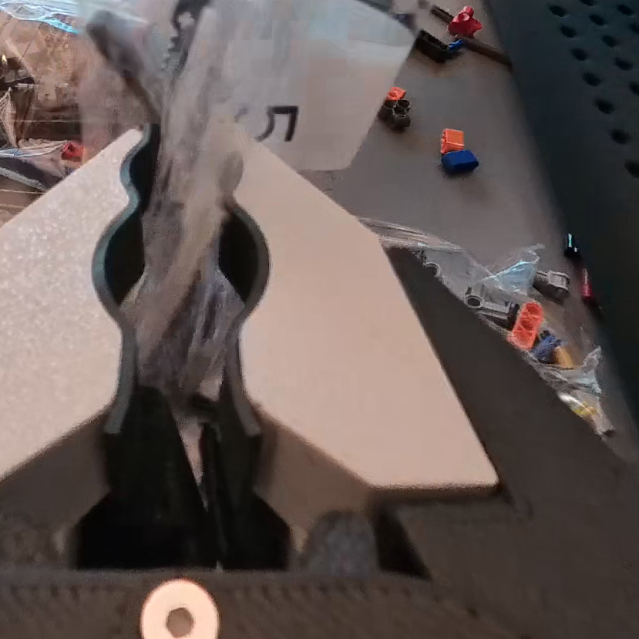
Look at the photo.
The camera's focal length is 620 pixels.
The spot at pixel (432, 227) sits 28 centimetres from the camera.
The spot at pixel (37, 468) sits 6 centimetres from the camera.
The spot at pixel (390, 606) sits 6 centimetres from the camera.
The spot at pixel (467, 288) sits 26 centimetres from the camera.
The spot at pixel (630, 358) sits 26 centimetres from the camera.
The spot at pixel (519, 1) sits 37 centimetres from the camera.
